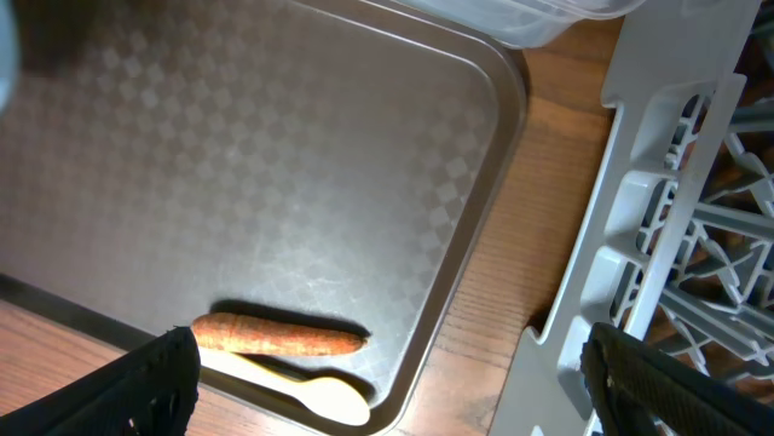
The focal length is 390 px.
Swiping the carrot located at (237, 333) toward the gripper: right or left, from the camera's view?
Right
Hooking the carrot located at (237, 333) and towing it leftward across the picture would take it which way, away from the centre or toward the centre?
Away from the centre
